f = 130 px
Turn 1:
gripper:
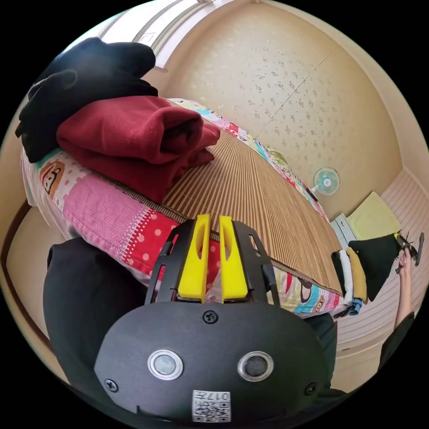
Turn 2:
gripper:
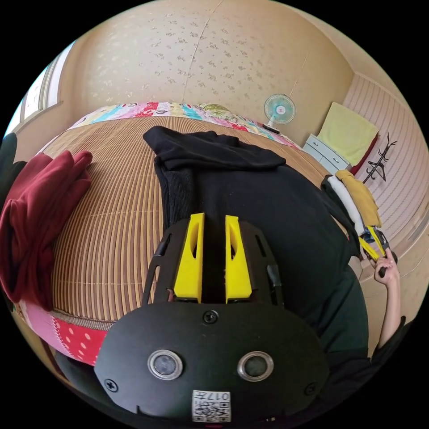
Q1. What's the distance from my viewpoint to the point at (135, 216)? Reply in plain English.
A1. 19.5 cm, roughly.

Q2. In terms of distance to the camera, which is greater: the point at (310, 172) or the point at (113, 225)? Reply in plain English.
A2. The point at (310, 172), I'd say.

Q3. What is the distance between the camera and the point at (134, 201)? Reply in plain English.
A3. Roughly 21.4 cm from the viewpoint.

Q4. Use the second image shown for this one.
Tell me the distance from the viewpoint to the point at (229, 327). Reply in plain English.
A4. Maybe 4.2 cm.

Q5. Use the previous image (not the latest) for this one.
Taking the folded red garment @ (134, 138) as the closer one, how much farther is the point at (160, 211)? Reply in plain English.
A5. 9.1 cm farther.

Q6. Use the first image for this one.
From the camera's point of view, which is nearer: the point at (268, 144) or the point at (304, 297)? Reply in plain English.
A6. Looks like the point at (304, 297).

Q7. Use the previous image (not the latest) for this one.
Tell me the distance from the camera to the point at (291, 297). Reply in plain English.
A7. It's 26.9 cm away.

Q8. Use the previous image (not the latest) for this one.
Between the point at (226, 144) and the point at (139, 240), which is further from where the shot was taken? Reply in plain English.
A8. It's the point at (226, 144).

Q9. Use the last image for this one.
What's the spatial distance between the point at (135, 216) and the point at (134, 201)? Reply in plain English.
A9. About 4.0 cm.

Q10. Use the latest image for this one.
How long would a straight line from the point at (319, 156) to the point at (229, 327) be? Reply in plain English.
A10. Roughly 312.5 cm.

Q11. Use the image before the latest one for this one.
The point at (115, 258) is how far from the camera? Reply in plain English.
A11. Around 16.0 cm.

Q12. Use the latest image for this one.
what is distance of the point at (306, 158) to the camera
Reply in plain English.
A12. It's about 100.9 cm away.

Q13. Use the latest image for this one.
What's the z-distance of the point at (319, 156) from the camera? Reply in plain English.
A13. I'd estimate 190.4 cm.

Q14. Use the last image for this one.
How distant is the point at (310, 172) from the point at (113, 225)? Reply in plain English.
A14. About 111.7 cm apart.

